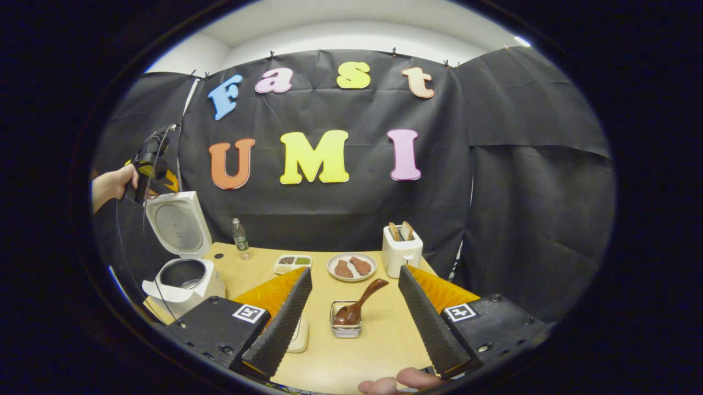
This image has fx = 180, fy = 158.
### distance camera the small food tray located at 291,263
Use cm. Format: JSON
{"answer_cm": 70}

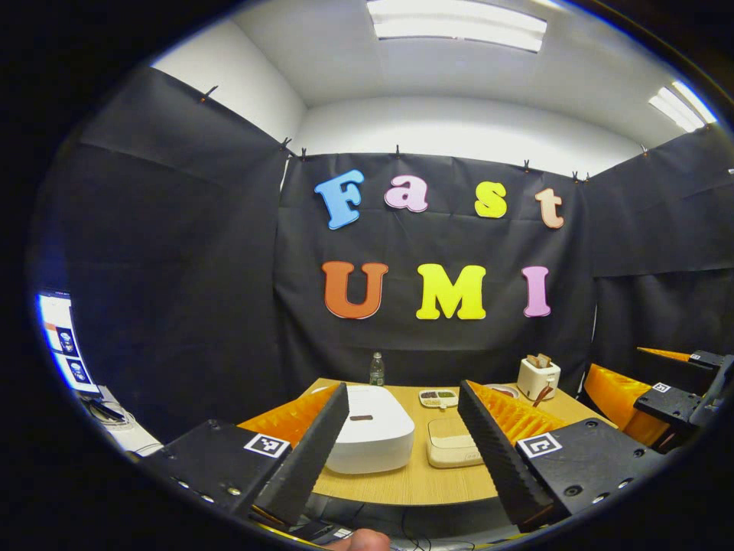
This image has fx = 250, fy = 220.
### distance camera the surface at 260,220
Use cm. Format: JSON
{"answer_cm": 104}

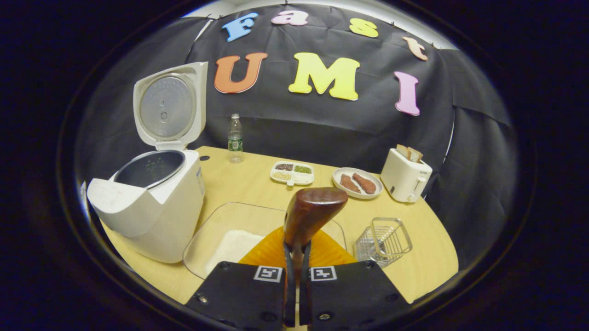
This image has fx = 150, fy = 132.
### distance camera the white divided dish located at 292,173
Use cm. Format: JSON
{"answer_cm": 56}

